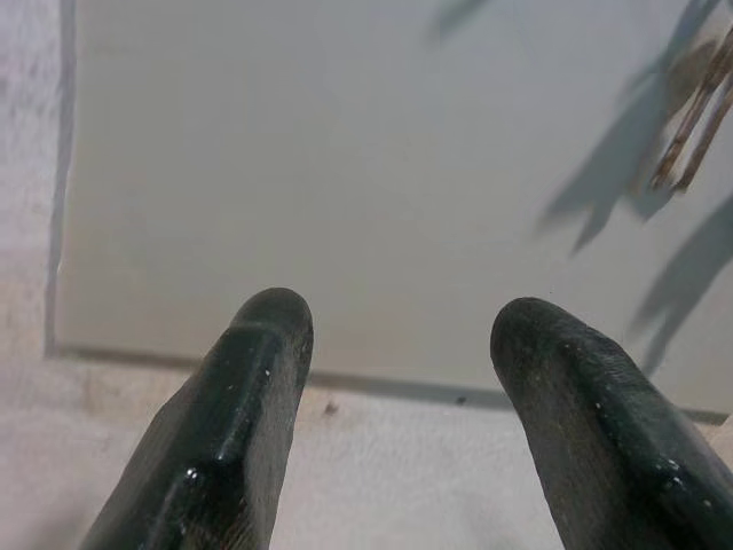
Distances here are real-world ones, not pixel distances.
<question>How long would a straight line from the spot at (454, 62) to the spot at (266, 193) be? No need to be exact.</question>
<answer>2 inches</answer>
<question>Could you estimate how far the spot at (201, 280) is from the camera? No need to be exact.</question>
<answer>5 inches</answer>
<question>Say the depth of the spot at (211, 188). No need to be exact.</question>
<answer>5 inches</answer>
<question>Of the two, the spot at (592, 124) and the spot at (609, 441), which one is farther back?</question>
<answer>the spot at (592, 124)</answer>
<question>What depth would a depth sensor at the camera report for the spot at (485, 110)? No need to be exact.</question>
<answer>5 inches</answer>
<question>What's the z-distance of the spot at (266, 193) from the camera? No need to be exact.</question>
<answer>5 inches</answer>
